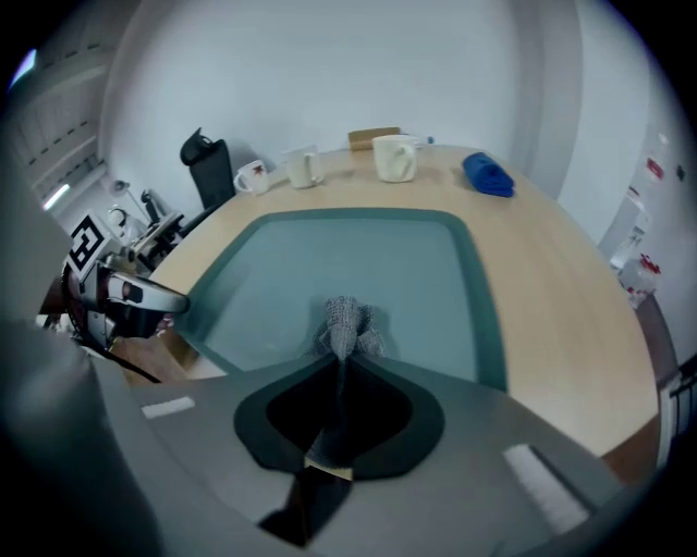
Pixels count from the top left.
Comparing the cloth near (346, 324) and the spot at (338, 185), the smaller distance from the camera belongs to the cloth near (346, 324).
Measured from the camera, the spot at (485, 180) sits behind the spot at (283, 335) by 3.7 inches.
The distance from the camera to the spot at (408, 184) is 11.8 inches.
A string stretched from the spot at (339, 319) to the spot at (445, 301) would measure 3.6 inches.
